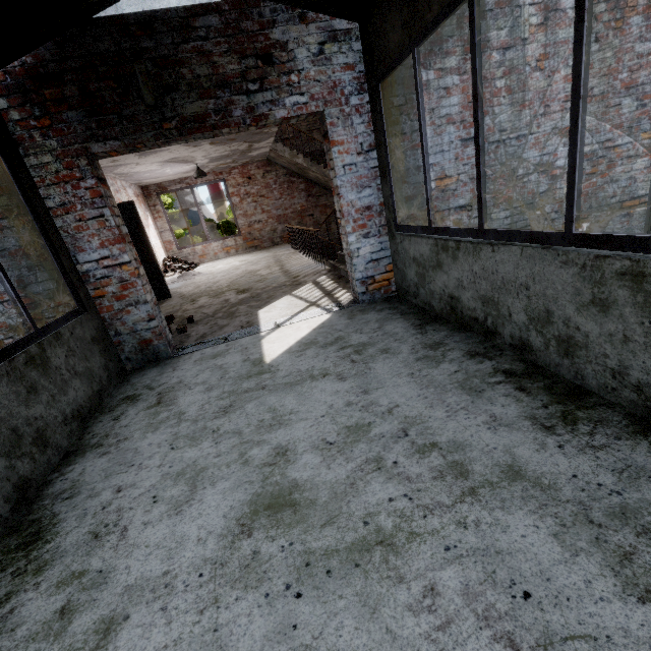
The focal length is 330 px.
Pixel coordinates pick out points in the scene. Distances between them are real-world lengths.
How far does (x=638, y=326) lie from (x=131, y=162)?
32.9 feet

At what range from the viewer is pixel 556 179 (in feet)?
14.3

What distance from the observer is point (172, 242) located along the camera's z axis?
12.8 meters

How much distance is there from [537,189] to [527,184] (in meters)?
0.19

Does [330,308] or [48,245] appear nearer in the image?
[48,245]

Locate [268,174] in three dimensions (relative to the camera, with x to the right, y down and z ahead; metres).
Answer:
(-2.27, -5.96, 12.84)

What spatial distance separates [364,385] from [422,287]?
5.22 ft

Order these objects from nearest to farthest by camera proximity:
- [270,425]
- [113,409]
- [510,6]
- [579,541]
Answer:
[579,541] → [270,425] → [113,409] → [510,6]

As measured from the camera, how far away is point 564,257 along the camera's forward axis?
6.00ft

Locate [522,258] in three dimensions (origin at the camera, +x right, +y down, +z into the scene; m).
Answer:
(1.28, -0.43, 2.12)

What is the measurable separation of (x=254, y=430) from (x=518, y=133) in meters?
4.60

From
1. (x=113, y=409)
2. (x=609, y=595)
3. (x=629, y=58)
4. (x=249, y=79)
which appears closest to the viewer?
(x=609, y=595)

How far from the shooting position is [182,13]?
9.72 ft

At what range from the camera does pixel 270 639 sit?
112 cm

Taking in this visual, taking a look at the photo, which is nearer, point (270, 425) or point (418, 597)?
point (418, 597)

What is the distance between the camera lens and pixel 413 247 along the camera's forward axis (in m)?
3.50

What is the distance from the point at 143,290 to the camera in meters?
3.61

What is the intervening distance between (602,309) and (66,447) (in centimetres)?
368

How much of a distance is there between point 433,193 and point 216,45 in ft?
9.04

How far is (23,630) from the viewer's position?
52.3 inches

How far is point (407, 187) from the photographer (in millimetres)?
3924

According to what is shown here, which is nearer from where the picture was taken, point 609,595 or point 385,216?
point 609,595

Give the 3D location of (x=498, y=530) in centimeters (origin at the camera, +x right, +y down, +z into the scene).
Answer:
(69, 81, 129)
